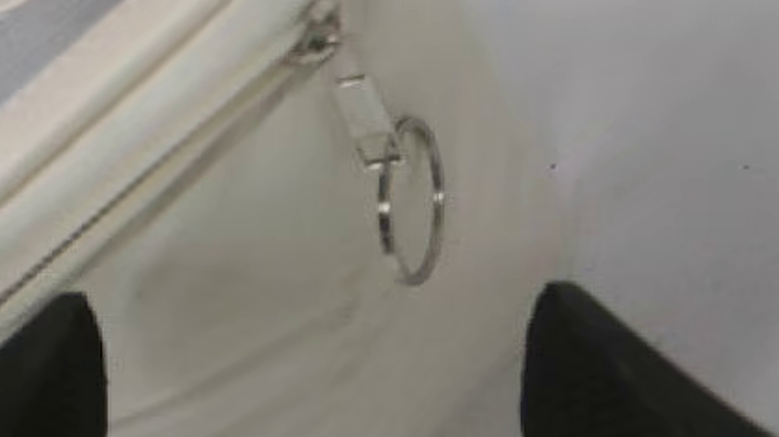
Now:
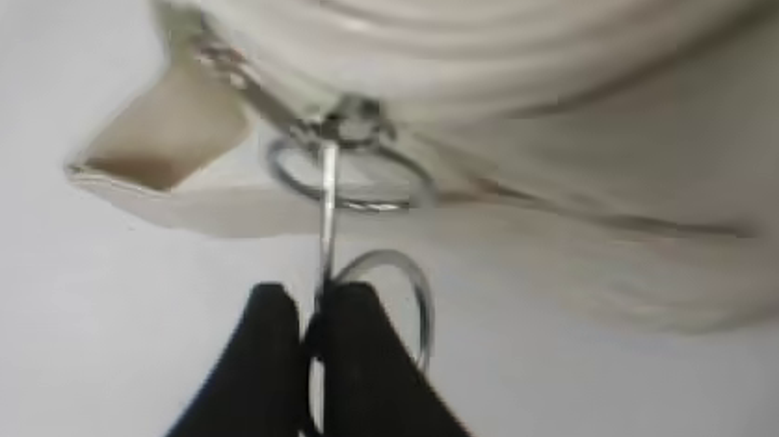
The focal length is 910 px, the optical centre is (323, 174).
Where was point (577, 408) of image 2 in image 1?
out of view
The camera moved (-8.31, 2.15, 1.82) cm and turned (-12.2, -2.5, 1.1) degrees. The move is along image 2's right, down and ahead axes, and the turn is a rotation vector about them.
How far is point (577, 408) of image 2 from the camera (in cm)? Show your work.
Match in image 1: out of view, so can't triangulate
Estimated depth ≈ 18.2 cm
